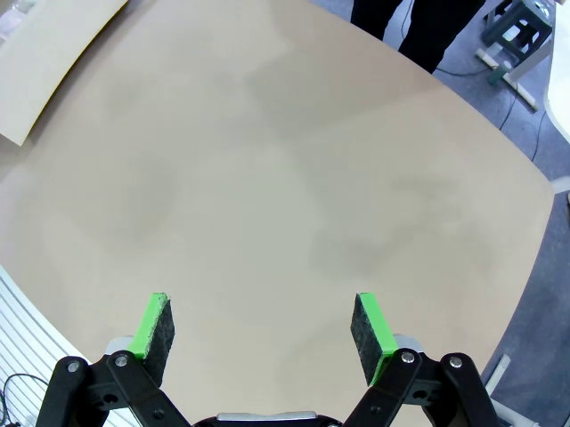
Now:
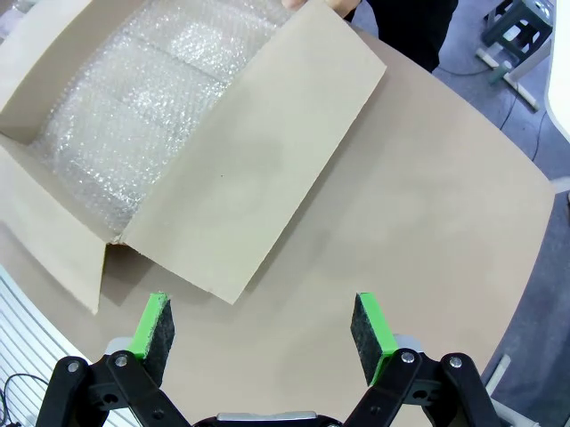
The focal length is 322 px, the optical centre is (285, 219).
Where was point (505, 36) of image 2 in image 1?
[504, 36]
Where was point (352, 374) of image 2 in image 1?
[352, 373]
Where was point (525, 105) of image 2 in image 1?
[524, 105]
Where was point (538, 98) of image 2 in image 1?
[537, 98]
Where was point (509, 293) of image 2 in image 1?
[509, 293]
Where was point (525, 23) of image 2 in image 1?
[525, 23]
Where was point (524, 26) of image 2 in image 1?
[523, 26]
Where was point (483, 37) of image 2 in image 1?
[482, 37]
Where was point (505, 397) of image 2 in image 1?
[504, 397]
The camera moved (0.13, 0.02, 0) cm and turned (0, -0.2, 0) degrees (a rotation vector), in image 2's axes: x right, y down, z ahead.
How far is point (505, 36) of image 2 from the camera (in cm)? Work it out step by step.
In image 1: (504, 36)
Lens distortion: too large to triangulate
Estimated depth ≈ 141.4 cm
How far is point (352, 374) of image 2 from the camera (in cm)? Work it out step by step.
In image 1: (352, 373)
Lens distortion: too large to triangulate
Estimated depth ≈ 35.0 cm
